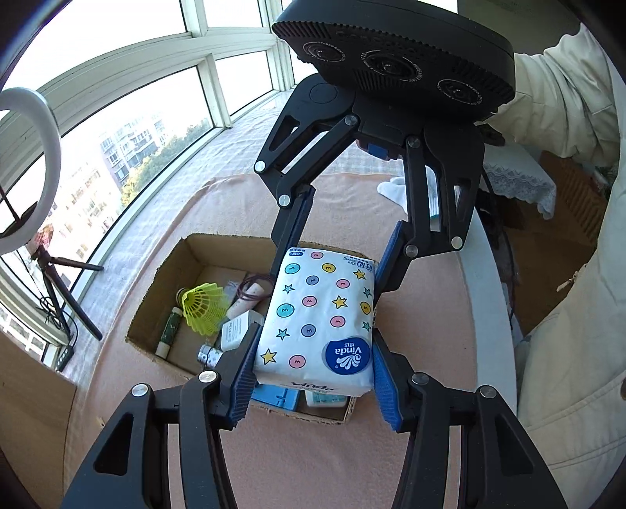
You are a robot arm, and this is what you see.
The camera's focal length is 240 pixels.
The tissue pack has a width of 51 mm.
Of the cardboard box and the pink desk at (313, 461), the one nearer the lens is the pink desk.
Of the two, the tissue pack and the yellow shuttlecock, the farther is the yellow shuttlecock.
